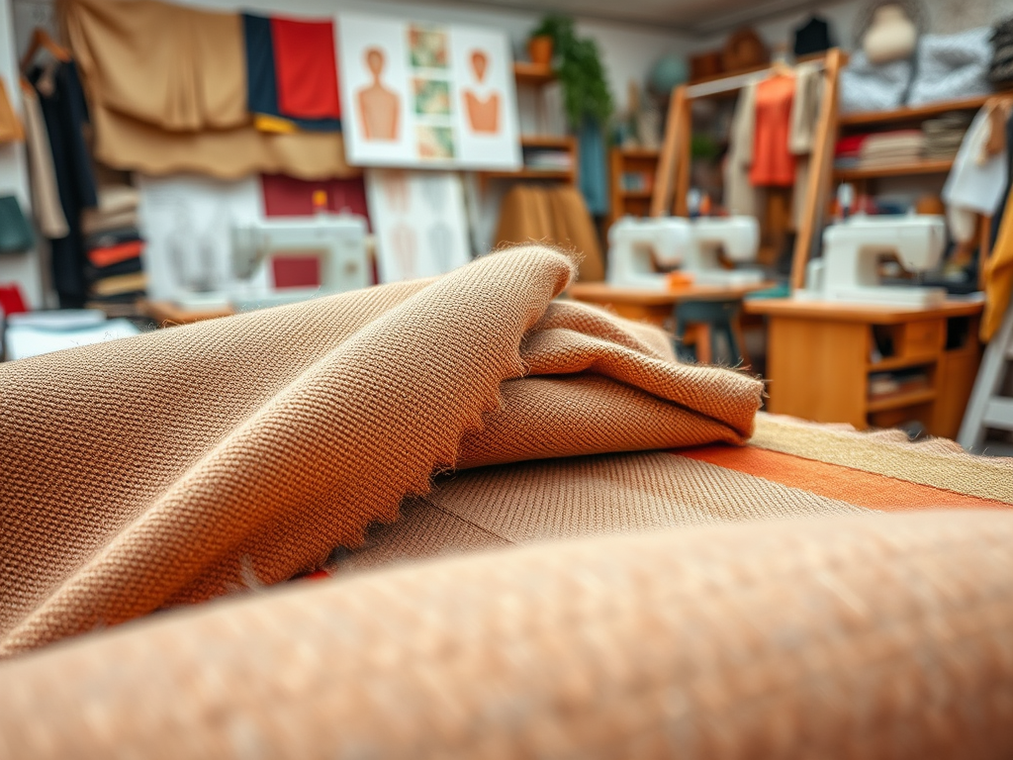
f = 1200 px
What distance is the surface at (71, 276) from the camera at (feet)?
Answer: 14.6 feet
At what distance from the camera does the hanging beige fabric @ (217, 150) appear (feet)?
Answer: 15.6 feet
Say which is more distant from the camera: the orange garment on hanger @ (773, 134) or the surface at (949, 573).
Answer: The orange garment on hanger @ (773, 134)
At what distance from the camera does the surface at (113, 297) appear (feet)?
Answer: 14.7 feet
Guess how far the wooden beam @ (817, 170) is from the lens. Give it in feet.
Answer: 15.4 feet
The surface at (315, 68) — depth (feet)?
Answer: 16.0 feet
